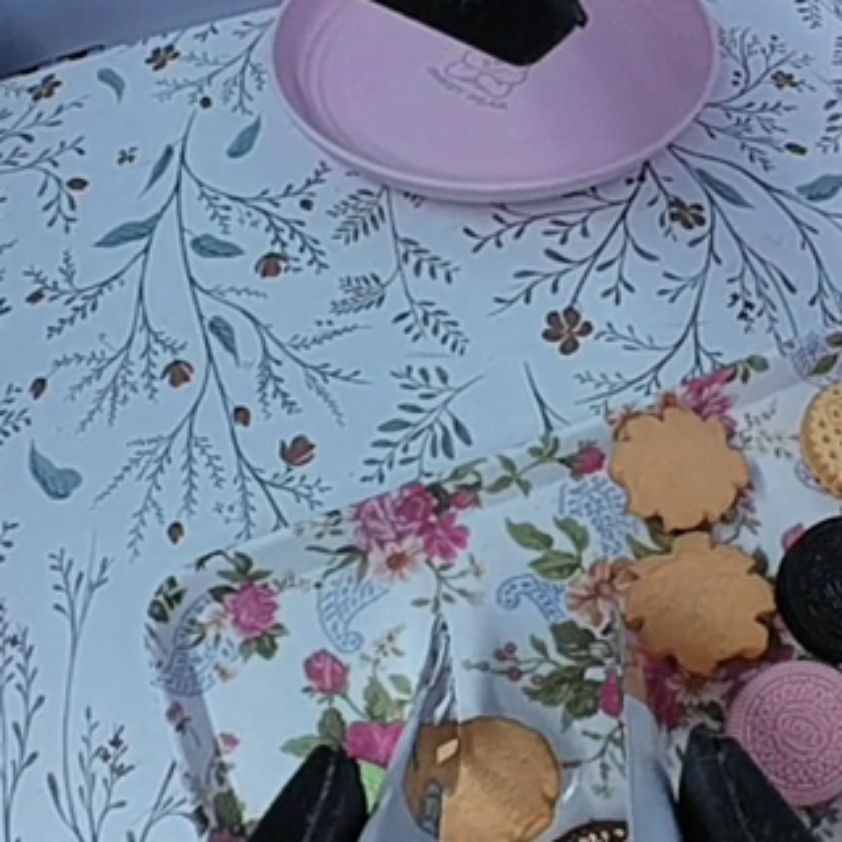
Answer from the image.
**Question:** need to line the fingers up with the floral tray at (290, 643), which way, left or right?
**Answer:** left

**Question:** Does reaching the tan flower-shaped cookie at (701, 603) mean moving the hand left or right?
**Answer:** right

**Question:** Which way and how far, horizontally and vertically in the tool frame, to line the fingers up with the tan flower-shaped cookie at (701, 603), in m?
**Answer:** right: 0.054 and down: 0.093

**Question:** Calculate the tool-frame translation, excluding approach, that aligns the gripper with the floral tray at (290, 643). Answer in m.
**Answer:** left: 0.068 and down: 0.109

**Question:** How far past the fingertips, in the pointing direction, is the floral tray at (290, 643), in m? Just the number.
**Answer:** 0.127

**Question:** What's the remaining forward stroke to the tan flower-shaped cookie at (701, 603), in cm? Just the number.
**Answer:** 12.7

